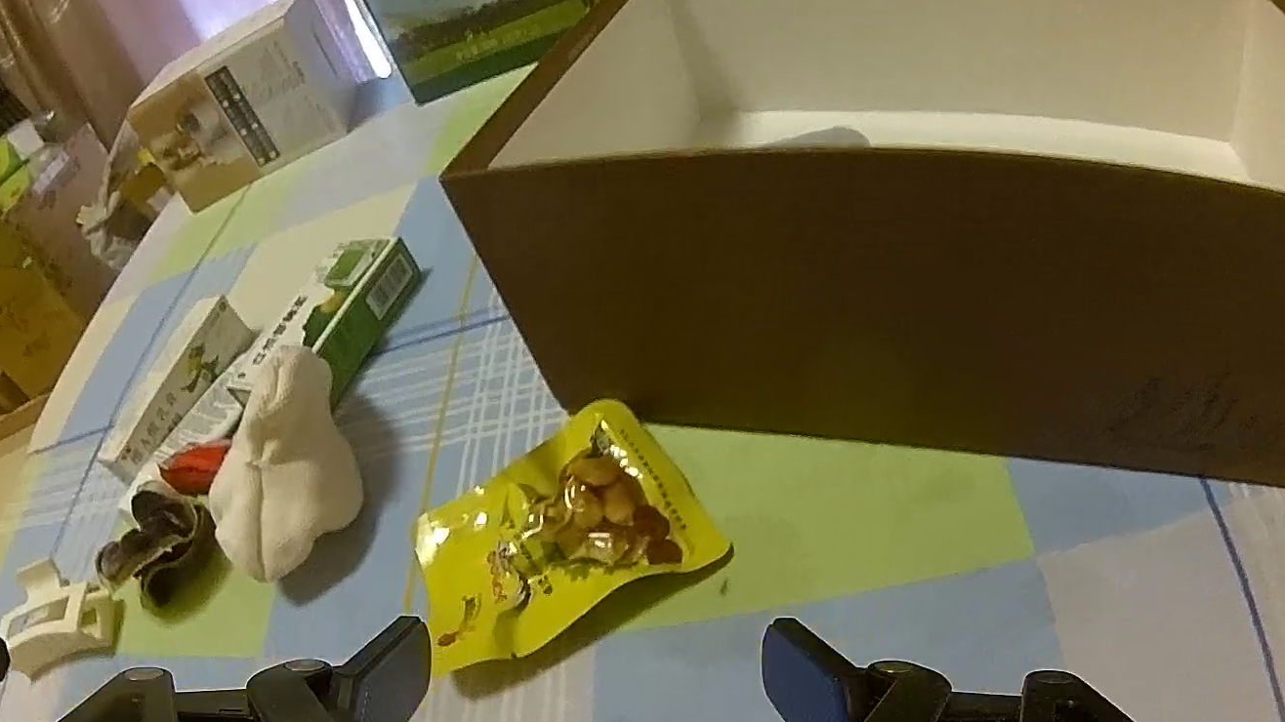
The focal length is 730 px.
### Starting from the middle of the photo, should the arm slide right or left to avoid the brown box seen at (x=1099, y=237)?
Left

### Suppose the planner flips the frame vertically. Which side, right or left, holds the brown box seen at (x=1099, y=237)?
Right

